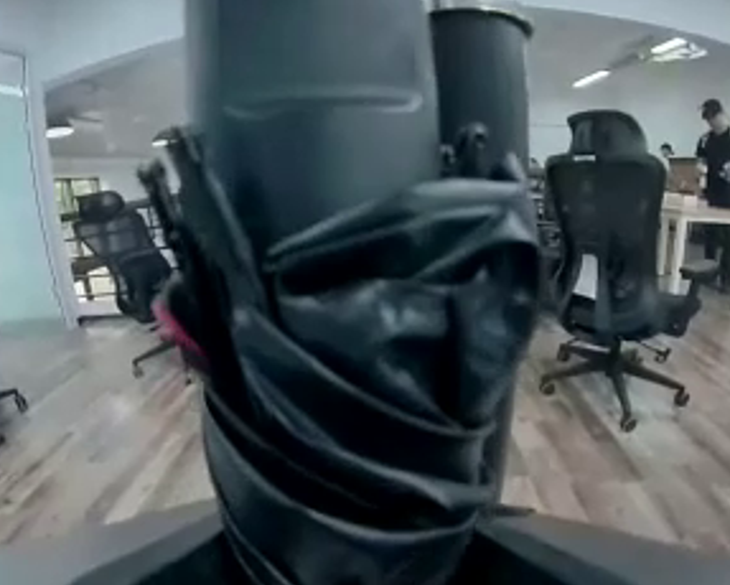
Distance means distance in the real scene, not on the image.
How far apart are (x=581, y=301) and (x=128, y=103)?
434.6cm

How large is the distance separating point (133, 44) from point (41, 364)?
248.9 cm

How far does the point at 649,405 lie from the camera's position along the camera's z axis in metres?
1.410

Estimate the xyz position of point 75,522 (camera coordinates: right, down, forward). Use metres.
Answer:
(-0.990, 0.776, 0.982)

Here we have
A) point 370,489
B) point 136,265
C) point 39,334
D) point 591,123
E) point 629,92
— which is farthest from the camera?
point 629,92

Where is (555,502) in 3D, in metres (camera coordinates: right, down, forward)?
(0.598, 0.647, 1.024)

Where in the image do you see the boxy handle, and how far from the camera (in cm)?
(311,13), 5.9 cm

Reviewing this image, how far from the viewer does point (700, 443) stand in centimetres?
113.3

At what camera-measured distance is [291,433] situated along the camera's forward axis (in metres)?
0.062

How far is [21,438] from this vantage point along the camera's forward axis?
1.403 meters

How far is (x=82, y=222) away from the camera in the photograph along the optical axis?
1.985m

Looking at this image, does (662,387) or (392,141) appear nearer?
(392,141)

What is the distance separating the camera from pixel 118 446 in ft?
4.614

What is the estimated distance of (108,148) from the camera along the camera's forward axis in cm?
354.6

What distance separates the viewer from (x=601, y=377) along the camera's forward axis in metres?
1.665

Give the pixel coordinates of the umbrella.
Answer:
(354, 354)

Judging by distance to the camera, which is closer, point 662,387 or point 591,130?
point 591,130

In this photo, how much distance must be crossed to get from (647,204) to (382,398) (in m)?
1.412

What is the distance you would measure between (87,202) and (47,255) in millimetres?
1398

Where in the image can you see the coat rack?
[461,75]
